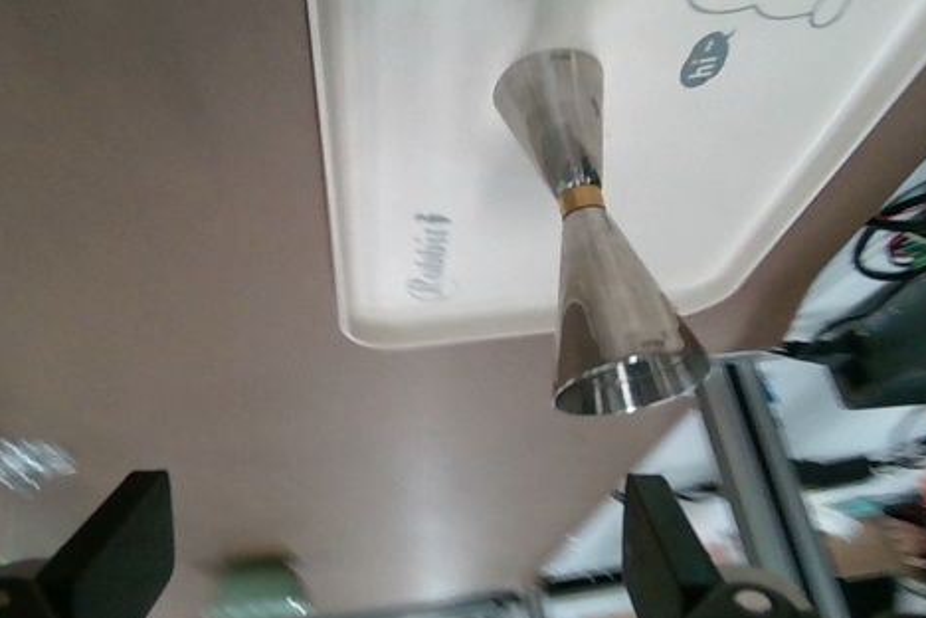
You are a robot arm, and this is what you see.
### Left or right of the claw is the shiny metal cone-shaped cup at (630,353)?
Confirmed: right.

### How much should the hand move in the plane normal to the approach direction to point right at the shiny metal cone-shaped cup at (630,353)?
You'd move 2.3 inches to the right and 1.0 inches up.

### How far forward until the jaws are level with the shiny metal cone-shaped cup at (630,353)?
1.7 inches or so.

